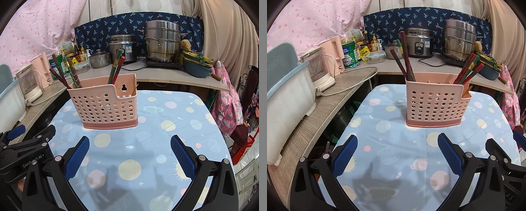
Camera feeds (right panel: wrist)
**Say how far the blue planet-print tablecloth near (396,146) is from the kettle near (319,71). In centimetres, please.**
60.4

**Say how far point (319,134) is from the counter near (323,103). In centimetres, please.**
14.1

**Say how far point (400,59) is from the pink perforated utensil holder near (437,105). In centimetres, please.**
62.8

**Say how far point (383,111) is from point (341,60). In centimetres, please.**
47.6

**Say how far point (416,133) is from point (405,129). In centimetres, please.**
3.4

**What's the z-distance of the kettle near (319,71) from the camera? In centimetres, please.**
44.4

